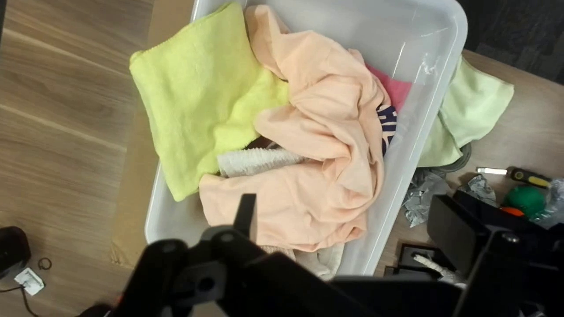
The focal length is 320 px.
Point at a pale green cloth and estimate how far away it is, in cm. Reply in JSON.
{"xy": [473, 108], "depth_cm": 67.2}
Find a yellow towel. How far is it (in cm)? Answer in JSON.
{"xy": [198, 101], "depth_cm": 32.8}
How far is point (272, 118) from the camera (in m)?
0.35
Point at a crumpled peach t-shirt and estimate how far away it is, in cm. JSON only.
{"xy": [339, 96], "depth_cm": 36.4}
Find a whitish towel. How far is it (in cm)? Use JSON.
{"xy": [259, 160], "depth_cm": 36.2}
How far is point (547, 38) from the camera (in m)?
1.33
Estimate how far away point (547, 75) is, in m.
1.35
